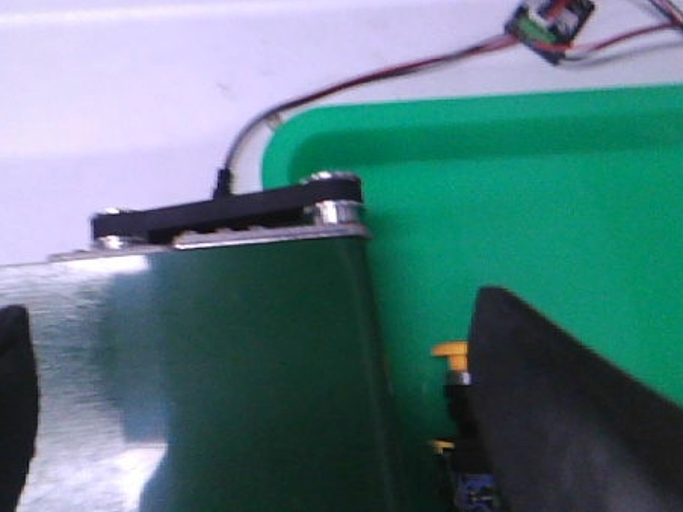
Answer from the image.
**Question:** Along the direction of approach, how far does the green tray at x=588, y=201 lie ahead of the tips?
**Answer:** 9.7 inches.

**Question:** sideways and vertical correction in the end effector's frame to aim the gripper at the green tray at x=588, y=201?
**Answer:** Right: 6.6 inches; down: 3.3 inches.

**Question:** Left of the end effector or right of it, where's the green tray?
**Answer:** Right.

